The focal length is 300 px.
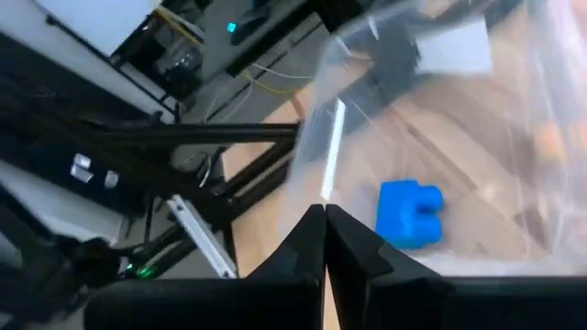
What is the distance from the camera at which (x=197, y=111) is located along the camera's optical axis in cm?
303.1

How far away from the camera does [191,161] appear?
2.360 m

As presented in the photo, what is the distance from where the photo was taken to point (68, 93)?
7.469ft

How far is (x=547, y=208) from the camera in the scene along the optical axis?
0.843 feet

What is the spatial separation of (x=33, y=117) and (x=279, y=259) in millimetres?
376

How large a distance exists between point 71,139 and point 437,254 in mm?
415

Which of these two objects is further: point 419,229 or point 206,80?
point 206,80

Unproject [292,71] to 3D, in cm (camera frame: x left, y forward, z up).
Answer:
(5.3, 233.9, 73.8)

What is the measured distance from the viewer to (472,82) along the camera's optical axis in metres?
0.369

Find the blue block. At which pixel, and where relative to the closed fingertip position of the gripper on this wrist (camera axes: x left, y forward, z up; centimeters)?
(410,213), offset (-9.9, 18.3, -2.9)

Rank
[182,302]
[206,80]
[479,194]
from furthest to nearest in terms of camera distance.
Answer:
[206,80] > [479,194] > [182,302]

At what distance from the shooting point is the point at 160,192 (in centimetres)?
41.2

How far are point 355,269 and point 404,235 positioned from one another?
239 millimetres

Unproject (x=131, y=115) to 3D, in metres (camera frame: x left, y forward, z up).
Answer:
(1.542, 2.727, 0.461)

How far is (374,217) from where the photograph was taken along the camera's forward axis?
34.9 centimetres

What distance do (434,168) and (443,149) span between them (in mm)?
26

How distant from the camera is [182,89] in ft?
10.875

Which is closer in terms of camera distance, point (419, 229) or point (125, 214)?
point (419, 229)
